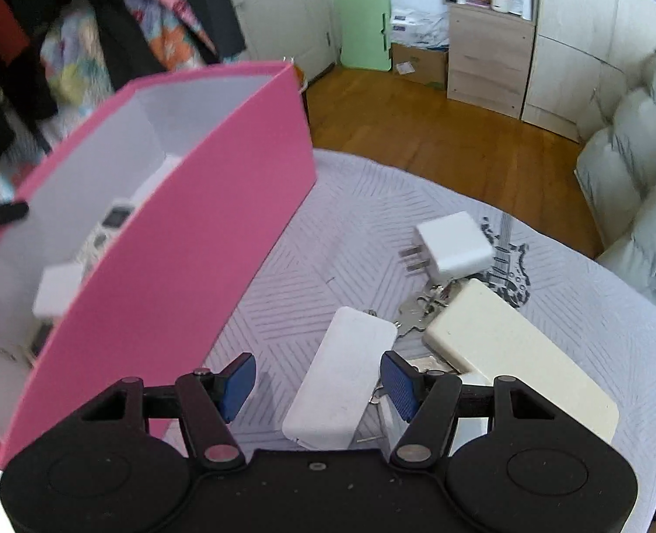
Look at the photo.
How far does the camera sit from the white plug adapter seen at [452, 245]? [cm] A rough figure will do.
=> 19
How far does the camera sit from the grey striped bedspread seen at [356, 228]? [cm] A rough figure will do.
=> 24
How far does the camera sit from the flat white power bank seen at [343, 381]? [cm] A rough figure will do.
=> 18
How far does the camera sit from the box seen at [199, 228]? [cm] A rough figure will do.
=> 16
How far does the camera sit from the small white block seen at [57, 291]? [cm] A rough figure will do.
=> 19
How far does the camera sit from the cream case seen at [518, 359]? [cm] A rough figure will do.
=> 15
